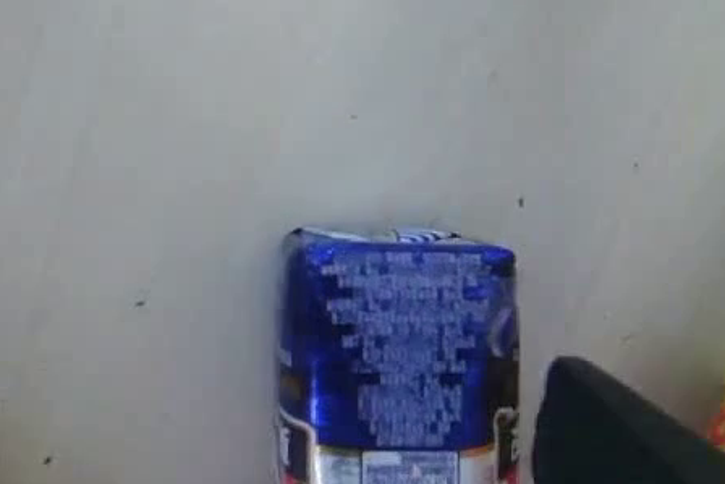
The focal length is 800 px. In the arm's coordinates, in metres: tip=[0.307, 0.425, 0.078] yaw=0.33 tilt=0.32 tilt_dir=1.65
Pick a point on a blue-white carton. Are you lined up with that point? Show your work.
Blue-white carton: pixel (402, 408)
Where the gripper would land: (245, 317)
Offset right in the picture ~ 0.025 m
Offset up in the picture ~ -0.005 m
Picture right, in the arm's axes = (cos(yaw), sin(yaw)) = (cos(0.33), sin(0.33)) = (0.946, 0.324)
Picture up, in the arm's axes = (-sin(yaw), cos(yaw)) = (-0.324, 0.946)
Move = offset right * picture right + offset up * picture up = 0.025 * (0.946, 0.324) + (-0.005) * (-0.324, 0.946) = (0.025, 0.003) m
Target = tip + move = (0.307, 0.425) + (0.025, 0.003) = (0.332, 0.428) m
Distance to move = sqrt(0.025**2 + 0.003**2) = 0.025 m
Lined up (within 0.02 m)? 0.025 >= 0.02, so no
